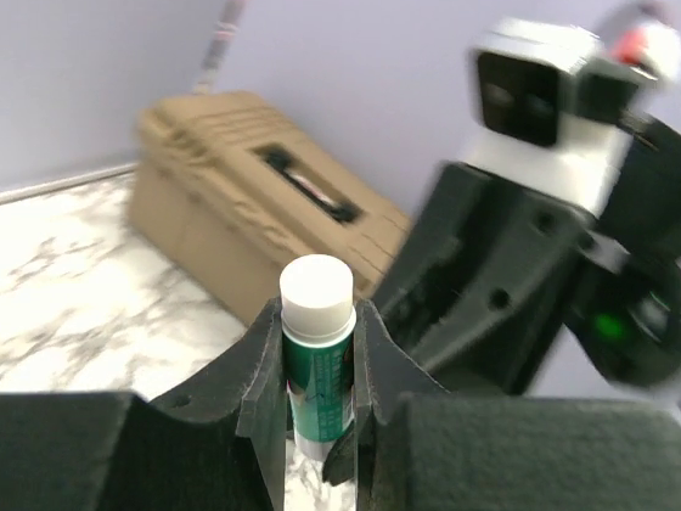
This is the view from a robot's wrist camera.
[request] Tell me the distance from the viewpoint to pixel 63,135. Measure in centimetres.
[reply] About 68.4cm.
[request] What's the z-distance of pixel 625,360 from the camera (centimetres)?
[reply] About 26.5cm.
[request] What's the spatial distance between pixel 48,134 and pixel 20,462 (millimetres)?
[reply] About 761mm.
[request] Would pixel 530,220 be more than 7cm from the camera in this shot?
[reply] Yes.
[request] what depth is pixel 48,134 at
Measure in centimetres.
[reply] About 66.0cm.
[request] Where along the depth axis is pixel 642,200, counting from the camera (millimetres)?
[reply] About 225mm.
